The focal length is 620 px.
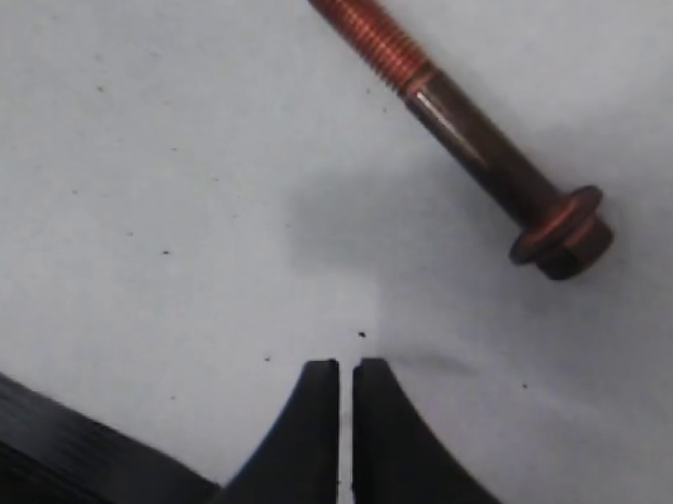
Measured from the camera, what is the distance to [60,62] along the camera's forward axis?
141 millimetres

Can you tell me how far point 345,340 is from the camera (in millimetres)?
151

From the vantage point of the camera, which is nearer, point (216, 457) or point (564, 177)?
point (564, 177)

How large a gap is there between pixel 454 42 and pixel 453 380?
0.254 feet

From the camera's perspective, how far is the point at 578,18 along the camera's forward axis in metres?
0.116

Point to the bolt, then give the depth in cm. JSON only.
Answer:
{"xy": [463, 139], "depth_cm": 11.8}

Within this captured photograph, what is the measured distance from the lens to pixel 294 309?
15.2 cm

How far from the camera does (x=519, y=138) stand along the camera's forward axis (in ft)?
0.415

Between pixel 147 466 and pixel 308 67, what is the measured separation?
113 millimetres

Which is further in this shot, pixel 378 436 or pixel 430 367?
pixel 430 367

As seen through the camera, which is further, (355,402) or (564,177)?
(564,177)

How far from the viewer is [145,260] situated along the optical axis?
155 mm

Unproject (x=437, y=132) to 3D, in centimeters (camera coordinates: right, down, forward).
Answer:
(2.0, -2.3, 11.9)

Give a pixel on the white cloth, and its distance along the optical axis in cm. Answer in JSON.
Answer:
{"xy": [121, 126], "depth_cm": 14.3}

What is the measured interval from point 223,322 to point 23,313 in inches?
2.20

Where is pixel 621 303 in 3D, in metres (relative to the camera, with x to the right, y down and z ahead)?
(0.061, 0.011, 0.134)

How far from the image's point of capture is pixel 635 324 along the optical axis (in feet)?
0.444

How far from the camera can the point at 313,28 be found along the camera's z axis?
0.127m

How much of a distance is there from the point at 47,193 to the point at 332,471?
112 mm
